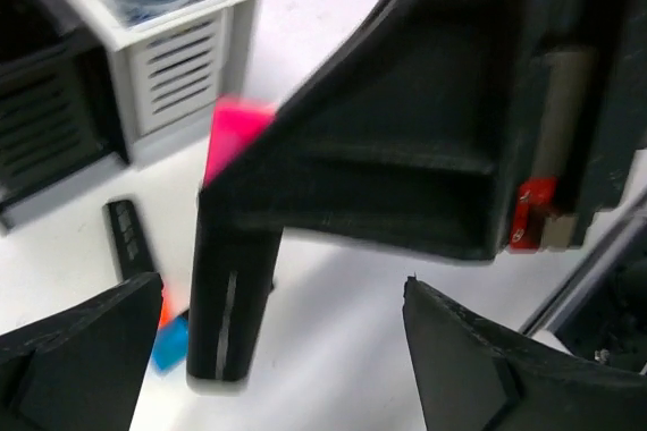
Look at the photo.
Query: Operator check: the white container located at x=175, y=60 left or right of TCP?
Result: Left.
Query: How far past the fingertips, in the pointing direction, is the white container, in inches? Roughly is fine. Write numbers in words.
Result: Eight inches.
